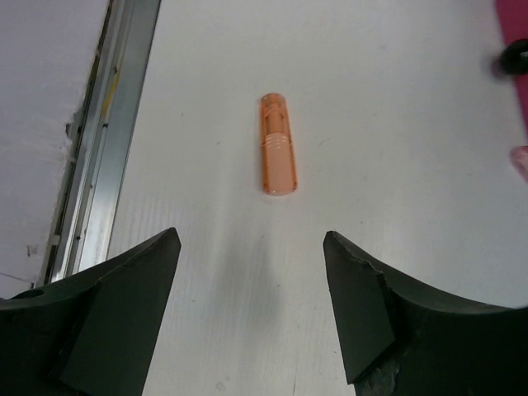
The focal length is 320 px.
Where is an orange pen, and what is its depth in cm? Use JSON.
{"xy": [279, 175], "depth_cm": 25.4}
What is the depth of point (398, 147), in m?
0.281
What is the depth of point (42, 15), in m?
0.266
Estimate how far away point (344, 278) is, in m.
0.117
